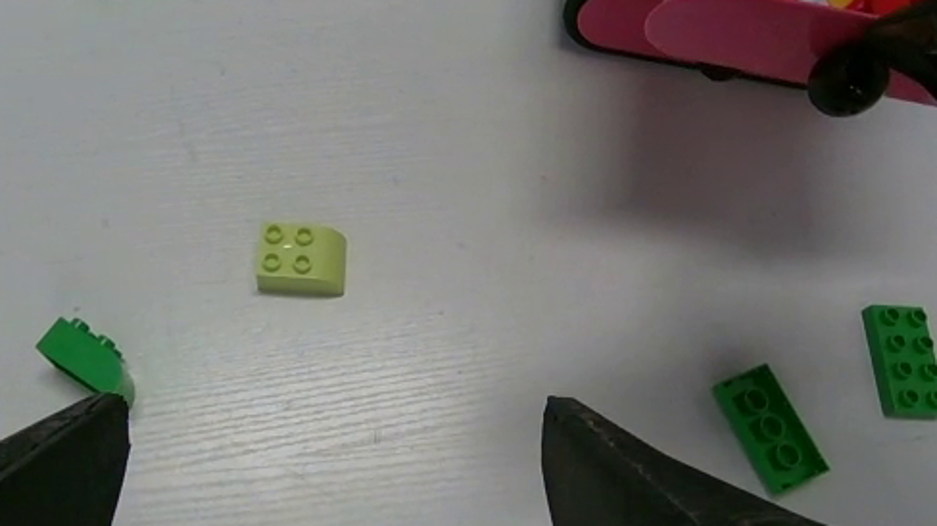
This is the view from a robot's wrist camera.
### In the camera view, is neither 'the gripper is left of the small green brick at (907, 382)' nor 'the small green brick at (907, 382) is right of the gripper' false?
Yes.

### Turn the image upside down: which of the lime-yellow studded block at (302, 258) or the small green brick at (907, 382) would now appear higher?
The small green brick.

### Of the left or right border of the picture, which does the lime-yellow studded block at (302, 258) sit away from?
Right.

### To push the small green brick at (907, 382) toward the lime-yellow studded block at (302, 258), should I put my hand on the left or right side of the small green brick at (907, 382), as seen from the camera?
Right.

